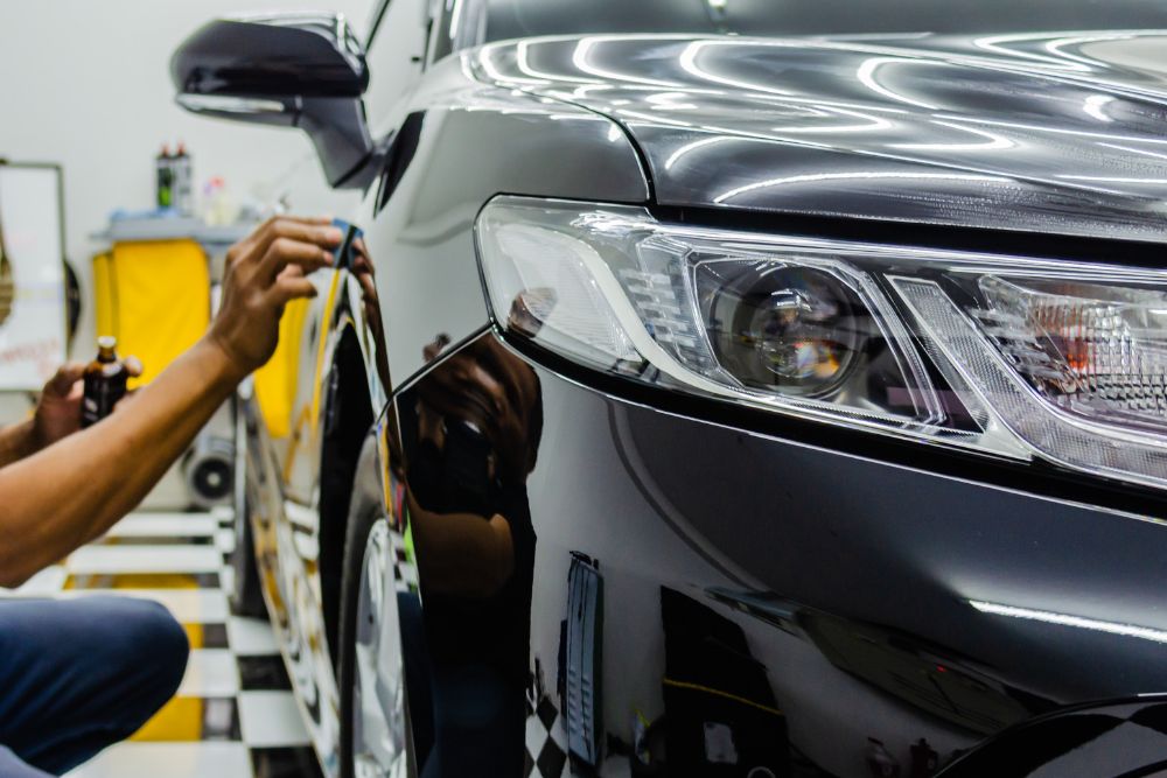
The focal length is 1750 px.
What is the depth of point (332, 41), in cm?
197.6
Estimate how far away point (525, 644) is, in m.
1.50
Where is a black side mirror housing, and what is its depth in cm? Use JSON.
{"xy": [285, 83], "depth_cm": 197.9}
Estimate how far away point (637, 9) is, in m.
2.05
